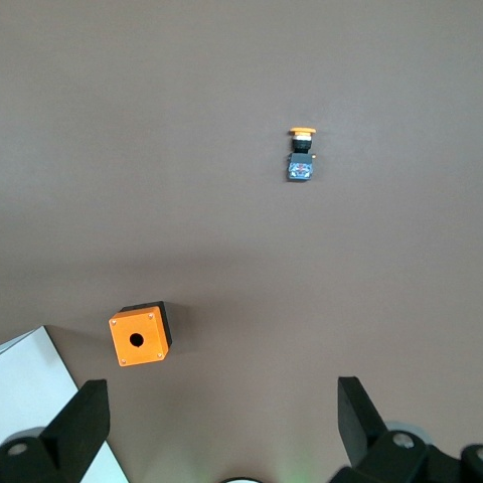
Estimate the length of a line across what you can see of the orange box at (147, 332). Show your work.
True size ≈ 8.7 cm
Endpoints: (113, 339), (169, 328)
Apparent size = sqrt((169 - 113)^2 + (339 - 328)^2) = 57 px
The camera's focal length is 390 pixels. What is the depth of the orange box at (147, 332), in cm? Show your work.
Distance from the camera = focal length * true size / apparent size = 390 * 8.7 / 57 = 59.5 cm
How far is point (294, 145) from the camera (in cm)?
60.2
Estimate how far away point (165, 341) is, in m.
0.613
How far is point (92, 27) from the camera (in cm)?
58.4
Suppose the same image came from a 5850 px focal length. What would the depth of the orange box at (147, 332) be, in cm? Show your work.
Distance from the camera = focal length * true size / apparent size = 5850 * 8.7 / 57 = 892.9 cm
